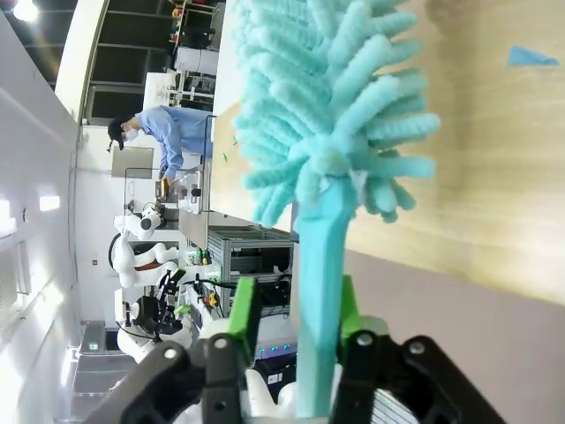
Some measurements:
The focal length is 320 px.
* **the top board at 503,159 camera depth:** 14.1 centimeters
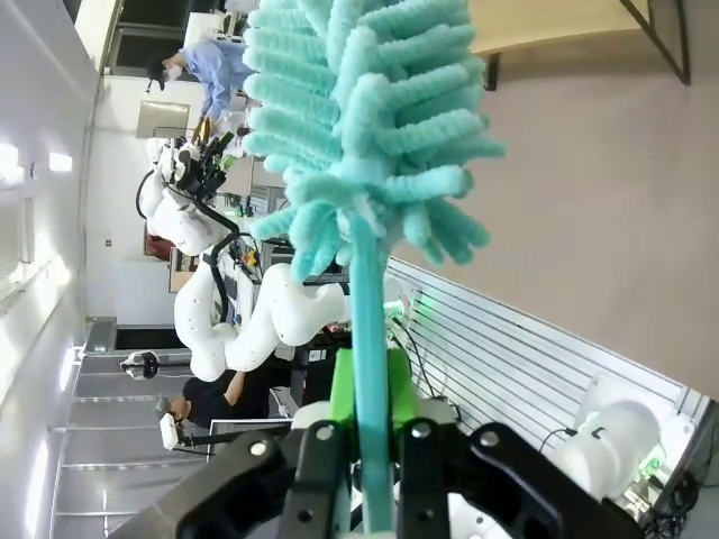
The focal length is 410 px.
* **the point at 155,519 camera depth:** 7.4 centimeters
